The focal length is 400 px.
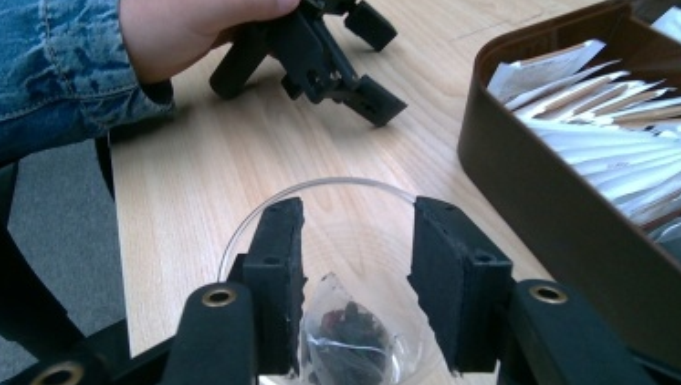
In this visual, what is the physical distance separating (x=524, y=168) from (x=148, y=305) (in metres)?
0.204

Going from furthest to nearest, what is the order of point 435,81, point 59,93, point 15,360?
point 15,360
point 435,81
point 59,93

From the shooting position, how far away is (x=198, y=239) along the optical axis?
0.758 feet

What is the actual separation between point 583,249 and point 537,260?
0.036 metres

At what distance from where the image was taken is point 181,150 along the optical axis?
0.280 m

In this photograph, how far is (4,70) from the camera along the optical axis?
21.4 centimetres

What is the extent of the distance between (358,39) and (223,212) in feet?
0.678

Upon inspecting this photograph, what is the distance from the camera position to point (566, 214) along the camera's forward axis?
0.579 feet

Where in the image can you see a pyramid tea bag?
[345,342]

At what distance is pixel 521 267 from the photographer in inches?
8.15

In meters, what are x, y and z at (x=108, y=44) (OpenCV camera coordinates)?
(-0.131, -0.083, 0.218)

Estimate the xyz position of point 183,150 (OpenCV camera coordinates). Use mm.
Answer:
(-112, -30, 279)

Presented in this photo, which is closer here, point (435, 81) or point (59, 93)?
point (59, 93)

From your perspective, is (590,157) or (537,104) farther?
(537,104)

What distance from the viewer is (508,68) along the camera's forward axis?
22.7cm

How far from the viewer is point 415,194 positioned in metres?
0.242

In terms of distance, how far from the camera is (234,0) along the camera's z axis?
0.713ft

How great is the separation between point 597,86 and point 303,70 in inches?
6.66
